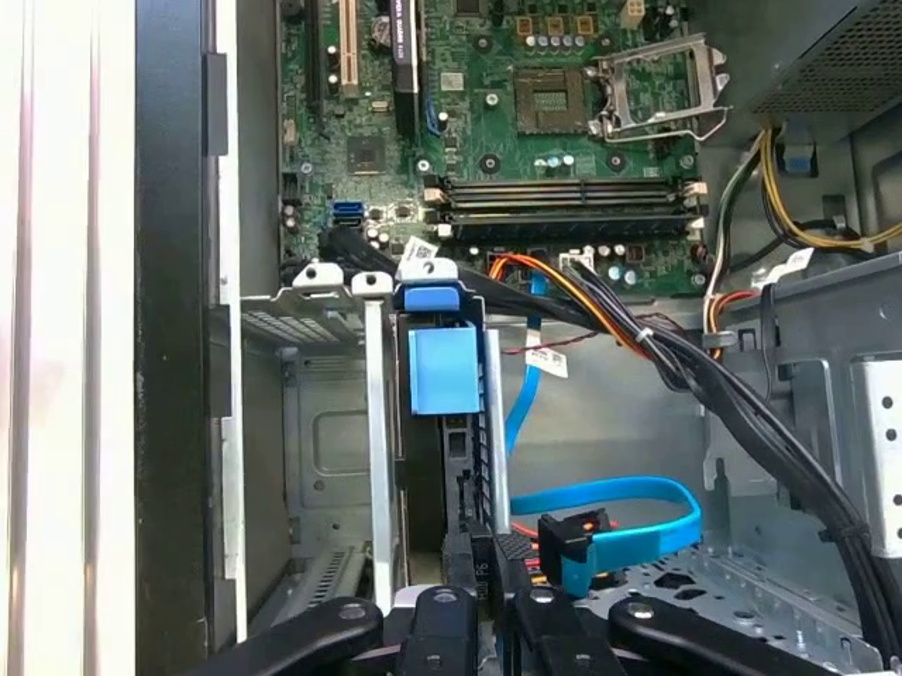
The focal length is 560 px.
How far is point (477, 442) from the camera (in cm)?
17.8
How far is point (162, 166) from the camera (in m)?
0.15
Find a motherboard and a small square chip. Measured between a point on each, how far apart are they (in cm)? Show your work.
Motherboard: pixel (443, 133), depth ≈ 32.5 cm
Small square chip: pixel (364, 148), depth ≈ 32.0 cm
Gap in the image plane ≈ 4.7 cm
Depth gap = 32.5 − 32.0 = 0.5 cm
Straight-line distance = √(gap in the image plane² + depth gap²) = √(4.7² + 0.5²) = 4.7 cm
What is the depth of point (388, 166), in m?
0.32
